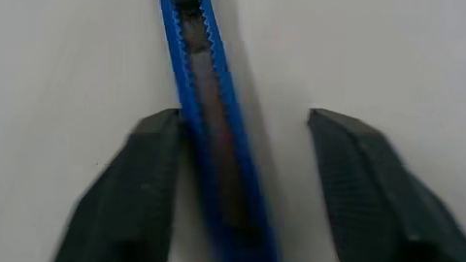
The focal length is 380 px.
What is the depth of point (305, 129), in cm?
10.4
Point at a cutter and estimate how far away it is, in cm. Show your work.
Location: (207, 116)
Endpoints: (183, 120), (239, 106)
Span in pixels = √((239 - 183)² + (120 - 106)²) = 58 px
Real span ≈ 1.5 cm
Distance from the camera = focal length × real span / span in pixels = 380 × 1.5 / 58 = 9.8 cm
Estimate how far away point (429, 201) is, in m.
0.064
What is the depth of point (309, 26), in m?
0.121
